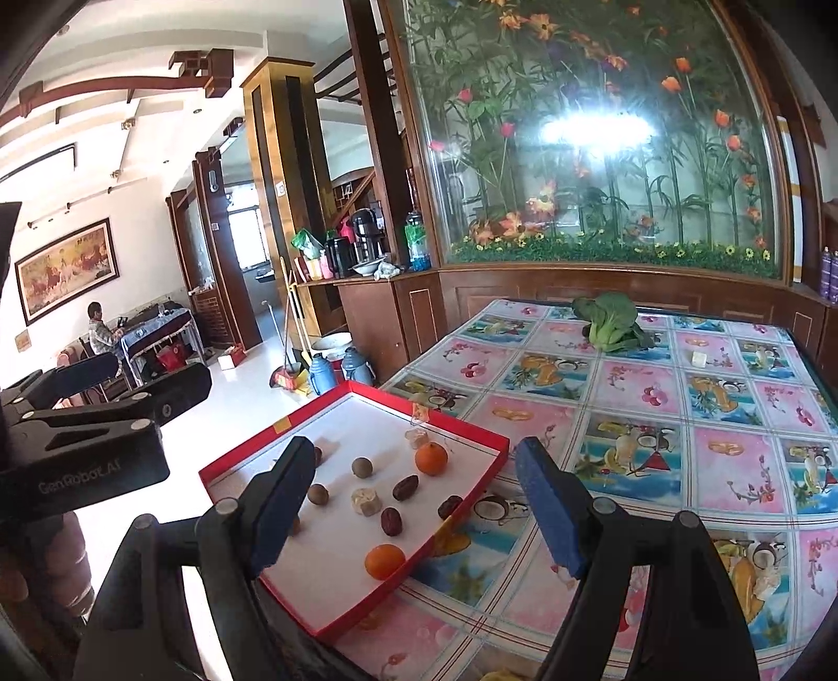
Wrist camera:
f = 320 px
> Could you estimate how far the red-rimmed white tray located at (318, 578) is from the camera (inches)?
That's 8.3 in.
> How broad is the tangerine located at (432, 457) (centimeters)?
3.3 cm wide.
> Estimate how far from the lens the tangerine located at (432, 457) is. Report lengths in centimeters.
That's 30.7 cm.
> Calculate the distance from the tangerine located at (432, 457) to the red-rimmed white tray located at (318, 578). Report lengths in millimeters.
Best guess: 159 mm.
